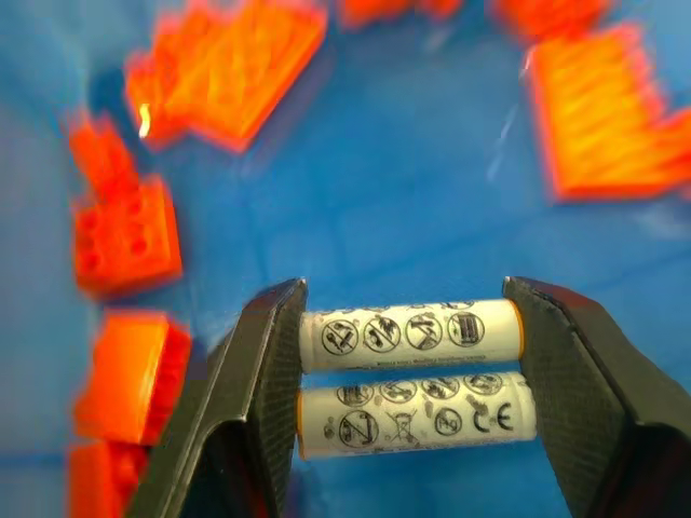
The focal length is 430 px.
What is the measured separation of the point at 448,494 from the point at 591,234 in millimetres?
89

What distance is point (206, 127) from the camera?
159mm

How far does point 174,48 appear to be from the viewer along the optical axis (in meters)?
0.167

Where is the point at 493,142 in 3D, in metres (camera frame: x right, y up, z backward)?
(0.055, 0.041, -0.150)

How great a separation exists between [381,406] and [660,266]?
0.327 ft

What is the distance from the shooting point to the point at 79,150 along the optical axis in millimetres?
156

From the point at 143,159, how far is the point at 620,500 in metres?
0.168

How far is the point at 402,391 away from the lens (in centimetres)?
9.1

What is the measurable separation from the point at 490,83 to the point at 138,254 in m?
0.140

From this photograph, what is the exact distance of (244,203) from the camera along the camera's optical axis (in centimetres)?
15.1

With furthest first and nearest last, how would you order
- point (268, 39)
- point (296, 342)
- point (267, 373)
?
point (268, 39)
point (296, 342)
point (267, 373)

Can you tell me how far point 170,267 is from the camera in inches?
5.32

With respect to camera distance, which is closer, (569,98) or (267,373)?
(267,373)

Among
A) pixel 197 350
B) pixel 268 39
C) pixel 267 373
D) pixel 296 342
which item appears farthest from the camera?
pixel 268 39

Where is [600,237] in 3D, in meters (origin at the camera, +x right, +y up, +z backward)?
(0.082, 0.007, -0.132)

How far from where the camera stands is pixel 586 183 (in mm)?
132

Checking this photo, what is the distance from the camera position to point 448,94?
0.161m

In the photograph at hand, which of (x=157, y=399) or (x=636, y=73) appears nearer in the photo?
(x=157, y=399)

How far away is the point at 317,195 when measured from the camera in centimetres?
15.0

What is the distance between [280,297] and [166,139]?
10.5cm

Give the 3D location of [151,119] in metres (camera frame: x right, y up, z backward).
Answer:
(-0.072, 0.053, -0.161)

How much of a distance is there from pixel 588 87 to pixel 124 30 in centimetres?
18.6

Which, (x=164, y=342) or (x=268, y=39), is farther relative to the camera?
(x=268, y=39)
